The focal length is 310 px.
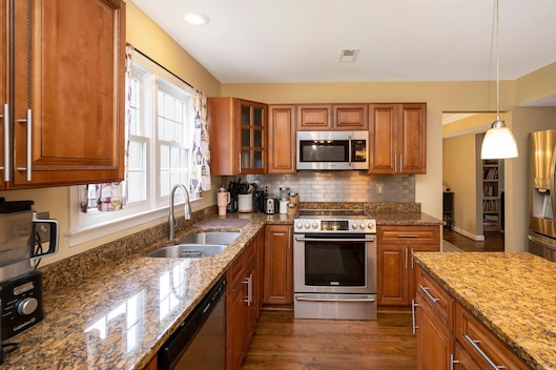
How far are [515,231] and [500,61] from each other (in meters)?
1.90

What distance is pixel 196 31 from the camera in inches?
96.8

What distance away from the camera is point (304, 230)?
302 centimetres

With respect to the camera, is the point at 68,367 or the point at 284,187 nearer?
the point at 68,367

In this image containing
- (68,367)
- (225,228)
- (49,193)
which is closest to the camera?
(68,367)

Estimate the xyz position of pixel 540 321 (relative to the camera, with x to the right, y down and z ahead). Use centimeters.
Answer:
(88, 45, 95)

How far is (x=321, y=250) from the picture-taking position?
3.01 meters

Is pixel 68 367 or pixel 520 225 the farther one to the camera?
pixel 520 225

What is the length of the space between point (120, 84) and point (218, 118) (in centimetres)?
191

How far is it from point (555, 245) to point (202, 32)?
145 inches

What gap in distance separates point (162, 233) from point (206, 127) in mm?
1246

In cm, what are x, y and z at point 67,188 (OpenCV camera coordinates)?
(-100, 2, 155)

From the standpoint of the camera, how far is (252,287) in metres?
2.56

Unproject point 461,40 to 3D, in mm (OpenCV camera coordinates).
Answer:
(1525, -1195, 2429)

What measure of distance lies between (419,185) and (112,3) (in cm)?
336

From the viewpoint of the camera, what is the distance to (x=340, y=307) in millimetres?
2963

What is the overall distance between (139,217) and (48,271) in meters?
0.73

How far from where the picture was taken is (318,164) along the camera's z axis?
11.2 feet

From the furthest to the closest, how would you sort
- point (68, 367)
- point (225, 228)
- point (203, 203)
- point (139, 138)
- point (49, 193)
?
point (203, 203) → point (225, 228) → point (139, 138) → point (49, 193) → point (68, 367)

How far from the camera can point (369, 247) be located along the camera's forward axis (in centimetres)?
295

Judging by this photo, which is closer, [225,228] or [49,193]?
[49,193]

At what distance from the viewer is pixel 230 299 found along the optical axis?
186 centimetres

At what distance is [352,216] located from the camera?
325 cm
